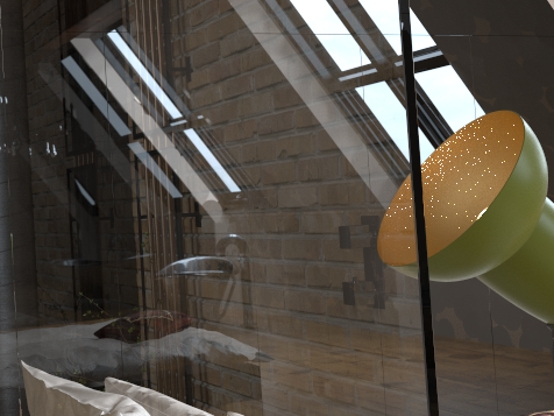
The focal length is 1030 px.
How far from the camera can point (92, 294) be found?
1549 millimetres

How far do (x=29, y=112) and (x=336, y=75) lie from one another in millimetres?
1103

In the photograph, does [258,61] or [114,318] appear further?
[114,318]

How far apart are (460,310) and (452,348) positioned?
198 millimetres

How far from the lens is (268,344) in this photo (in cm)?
102

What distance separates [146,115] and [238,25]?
0.30 meters

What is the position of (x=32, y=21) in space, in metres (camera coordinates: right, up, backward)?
(-0.44, 0.33, -1.80)

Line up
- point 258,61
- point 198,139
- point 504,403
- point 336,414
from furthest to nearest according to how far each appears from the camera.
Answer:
point 504,403
point 198,139
point 258,61
point 336,414

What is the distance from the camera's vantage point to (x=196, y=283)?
3.86ft

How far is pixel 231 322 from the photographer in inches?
43.1

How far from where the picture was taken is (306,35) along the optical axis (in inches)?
35.8

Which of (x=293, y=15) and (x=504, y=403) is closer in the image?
(x=293, y=15)

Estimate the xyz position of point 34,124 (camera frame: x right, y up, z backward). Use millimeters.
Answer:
(-435, 150, -1822)

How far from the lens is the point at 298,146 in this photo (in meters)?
0.94

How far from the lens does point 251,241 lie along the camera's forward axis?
1.04 m

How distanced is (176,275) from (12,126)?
0.88 meters

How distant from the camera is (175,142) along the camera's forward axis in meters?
1.21

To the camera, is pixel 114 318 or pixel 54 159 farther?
pixel 54 159

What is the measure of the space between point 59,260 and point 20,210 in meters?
0.29

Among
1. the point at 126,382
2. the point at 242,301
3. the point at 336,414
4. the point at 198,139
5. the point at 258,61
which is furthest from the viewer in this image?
the point at 126,382

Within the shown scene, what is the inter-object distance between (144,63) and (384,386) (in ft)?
2.00

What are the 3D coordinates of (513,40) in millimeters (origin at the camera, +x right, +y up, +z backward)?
(1259, 895, -5543)

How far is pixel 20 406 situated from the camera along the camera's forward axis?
2041 mm
